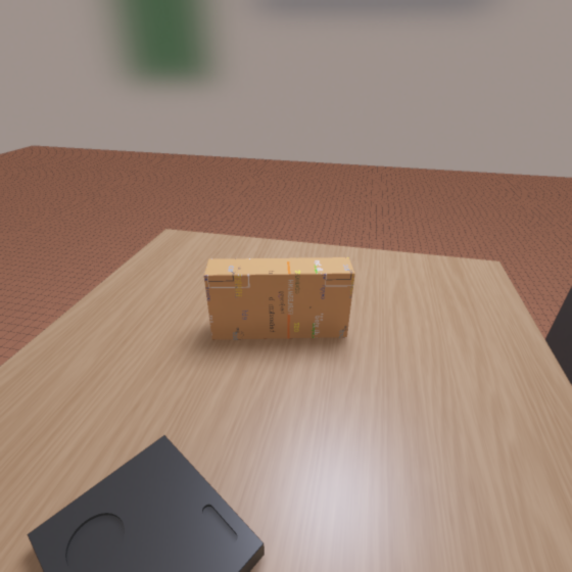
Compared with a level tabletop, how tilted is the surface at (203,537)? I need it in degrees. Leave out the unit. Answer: 0
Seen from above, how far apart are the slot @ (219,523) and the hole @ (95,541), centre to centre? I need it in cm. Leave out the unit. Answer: 8.6
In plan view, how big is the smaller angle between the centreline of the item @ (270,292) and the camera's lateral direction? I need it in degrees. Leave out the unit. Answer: 2
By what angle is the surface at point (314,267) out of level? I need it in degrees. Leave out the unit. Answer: 0
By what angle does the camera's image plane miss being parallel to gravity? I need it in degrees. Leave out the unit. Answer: 32
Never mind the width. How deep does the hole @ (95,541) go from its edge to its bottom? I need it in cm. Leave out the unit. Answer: 0.3
